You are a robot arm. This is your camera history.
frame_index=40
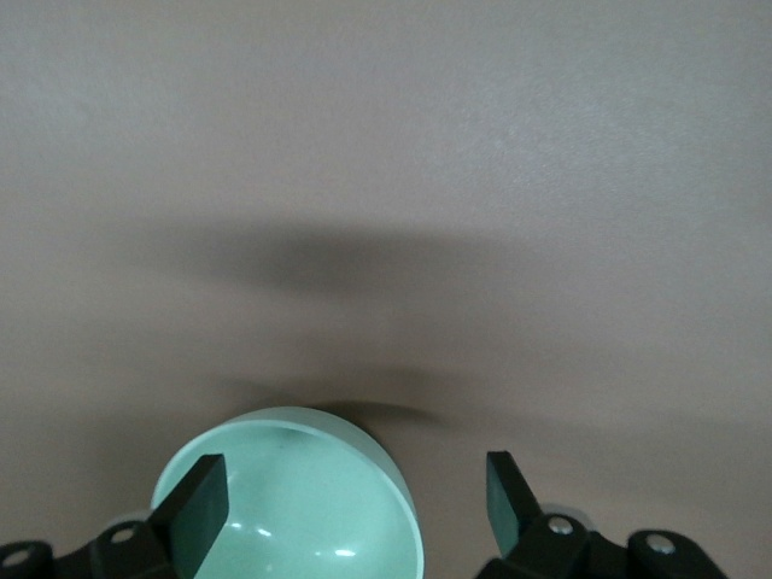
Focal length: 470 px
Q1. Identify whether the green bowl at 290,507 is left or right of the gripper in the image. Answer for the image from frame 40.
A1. Left

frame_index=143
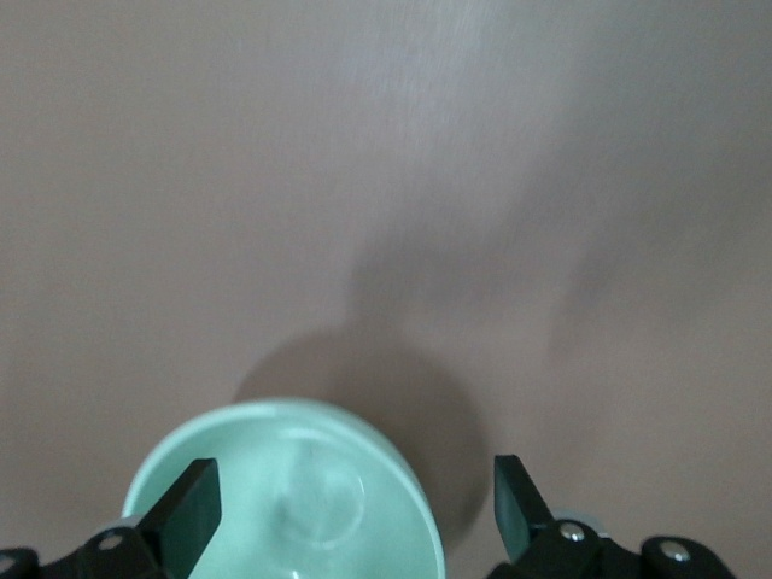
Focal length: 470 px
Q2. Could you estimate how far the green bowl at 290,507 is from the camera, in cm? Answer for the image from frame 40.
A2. 26.8 centimetres

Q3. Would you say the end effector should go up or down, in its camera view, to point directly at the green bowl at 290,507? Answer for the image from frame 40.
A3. Down

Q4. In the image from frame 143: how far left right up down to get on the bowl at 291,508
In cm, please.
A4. 3.7 centimetres left, then 5.5 centimetres down

